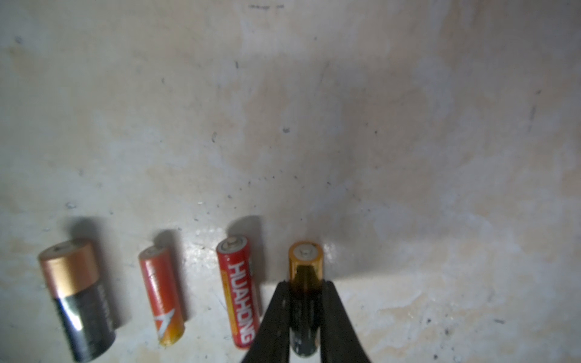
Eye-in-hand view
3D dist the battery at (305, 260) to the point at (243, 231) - 3cm
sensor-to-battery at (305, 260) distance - 8cm
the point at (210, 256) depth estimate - 9cm
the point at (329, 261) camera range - 10cm
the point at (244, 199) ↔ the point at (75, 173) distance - 7cm
